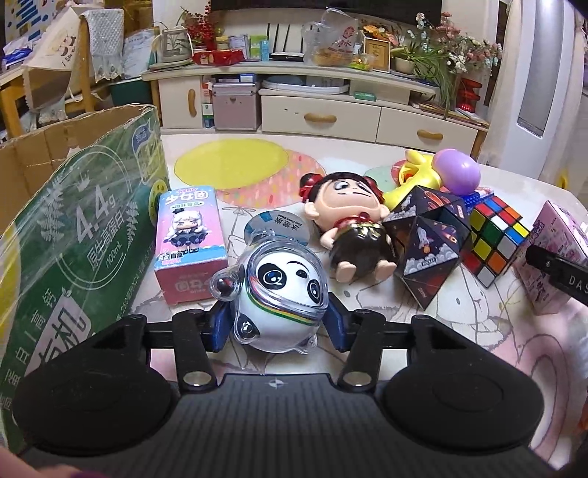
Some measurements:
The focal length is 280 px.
Input: How far from the camera would you say the surface at (272, 86) is? Report lengths in centimeters.
Output: 100.5 cm
Input: How far from the camera would you say the surface at (383, 99) is? Report lengths in centimeters.
Output: 98.8 cm
Input: How far from the camera would you say the surface at (309, 125) is? Report lengths in centimeters.
Output: 106.1 cm
Input: How far from the camera would you say the surface at (372, 216) is? Report lengths in centimeters.
Output: 16.6 cm
Input: How far from the camera would you say the surface at (293, 78) is? Report lengths in centimeters.
Output: 100.8 cm
Input: How far from the camera would you say the surface at (229, 129) is? Report lengths in centimeters.
Output: 110.0 cm
Input: What is the distance between the camera and the surface at (409, 453)? Report lengths in centimeters.
Output: 3.6 cm
Input: The surface at (293, 78) from the surface at (409, 453), distance? Report lengths in centimeters.
Output: 118.7 cm
